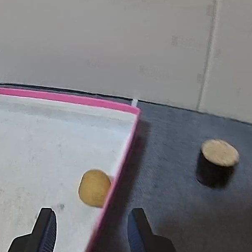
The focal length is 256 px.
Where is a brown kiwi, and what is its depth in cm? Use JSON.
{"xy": [95, 187], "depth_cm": 18.2}
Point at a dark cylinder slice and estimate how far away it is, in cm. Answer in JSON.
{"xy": [217, 161], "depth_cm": 18.0}
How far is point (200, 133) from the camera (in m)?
0.243
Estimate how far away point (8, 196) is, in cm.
19.9
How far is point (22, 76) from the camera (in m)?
0.324
